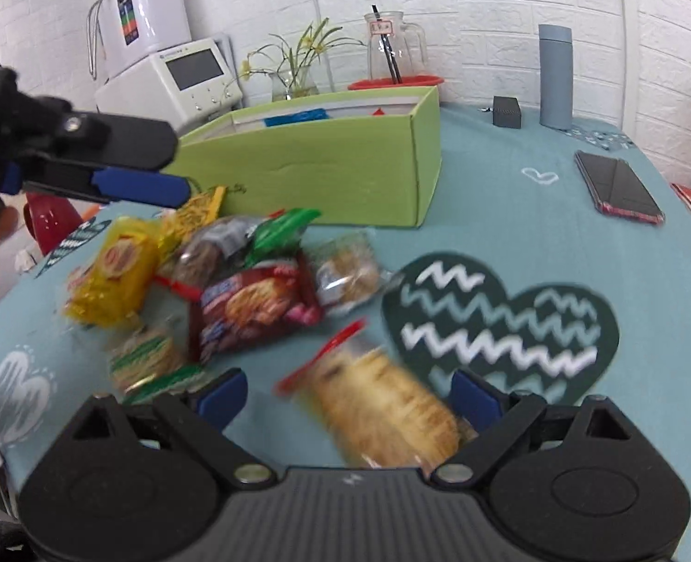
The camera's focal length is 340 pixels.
distance camera the blue cloth at (529, 222)
In inches, please. A rough figure will do. -> 10 in
depth from camera for the dark heart-shaped mat at (507, 314)
In inches, please. A rough figure will do. -> 7 in
Which one is closer up, the phone at (618, 191) or the yellow pack at (117, 273)? -> The yellow pack
i need the depth for the grey bottle at (556, 76)
In inches, please. A rough figure will do. -> 16 in
